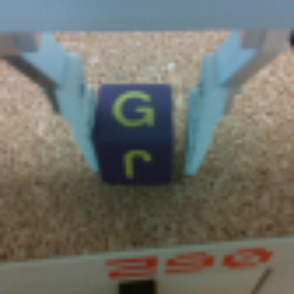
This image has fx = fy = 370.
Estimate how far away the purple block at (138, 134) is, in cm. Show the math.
Physical span: about 3.5 cm
Edge pixels: (96, 134), (169, 134)
Apparent span = 169 - 96 = 73 px
Depth = focal length * physical span / apparent span = 370 * 3.5 / 73 = 17.7 cm
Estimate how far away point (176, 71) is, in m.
0.231
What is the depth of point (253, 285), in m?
0.234
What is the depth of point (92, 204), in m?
0.178
